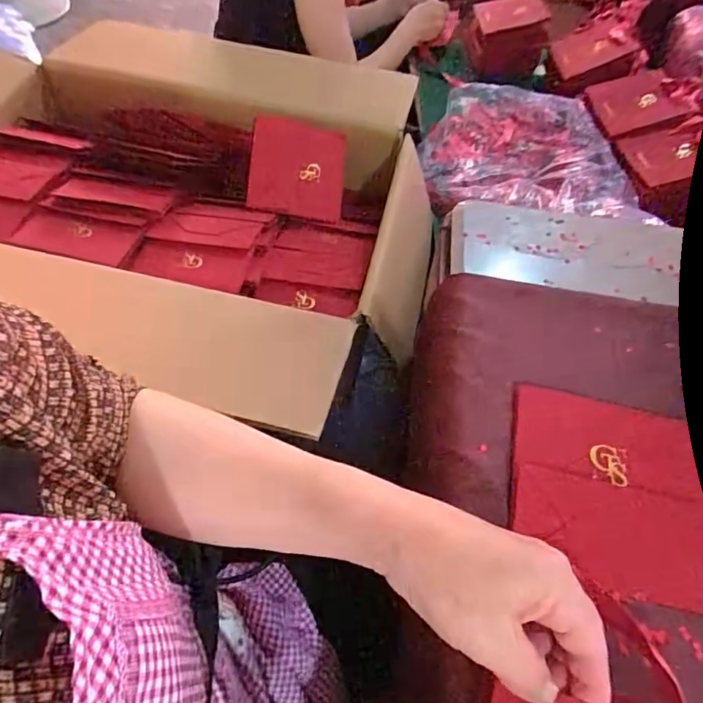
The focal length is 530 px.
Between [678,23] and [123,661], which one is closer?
[123,661]

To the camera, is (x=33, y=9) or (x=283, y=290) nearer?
(x=283, y=290)

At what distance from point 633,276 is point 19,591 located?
20.86 inches

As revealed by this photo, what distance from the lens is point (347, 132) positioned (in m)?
0.822

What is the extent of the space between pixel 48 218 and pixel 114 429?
1.607ft

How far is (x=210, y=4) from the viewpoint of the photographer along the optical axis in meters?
2.404

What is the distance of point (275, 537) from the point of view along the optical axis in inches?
11.21

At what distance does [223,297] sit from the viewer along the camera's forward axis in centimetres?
60.1

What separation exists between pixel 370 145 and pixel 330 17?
40.0 cm

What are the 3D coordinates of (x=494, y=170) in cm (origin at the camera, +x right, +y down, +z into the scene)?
(24.8, -31.4, 91.2)

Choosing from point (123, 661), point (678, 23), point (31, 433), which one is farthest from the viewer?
point (678, 23)

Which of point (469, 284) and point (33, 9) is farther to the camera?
point (33, 9)

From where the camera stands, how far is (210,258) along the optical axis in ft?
2.211

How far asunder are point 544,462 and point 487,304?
14.8 cm

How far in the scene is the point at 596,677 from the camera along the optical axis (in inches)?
9.63

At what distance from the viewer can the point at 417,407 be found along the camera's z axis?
0.430m

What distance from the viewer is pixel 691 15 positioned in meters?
1.072

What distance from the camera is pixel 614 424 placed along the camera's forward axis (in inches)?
16.05

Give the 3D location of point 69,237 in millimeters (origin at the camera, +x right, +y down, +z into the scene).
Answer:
(-355, -143, 663)

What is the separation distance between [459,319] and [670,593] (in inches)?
9.73

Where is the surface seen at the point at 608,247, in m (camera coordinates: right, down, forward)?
(0.257, -0.104, 0.527)

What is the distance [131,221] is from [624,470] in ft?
2.039

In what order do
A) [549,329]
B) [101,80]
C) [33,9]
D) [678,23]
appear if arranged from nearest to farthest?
[549,329], [101,80], [678,23], [33,9]
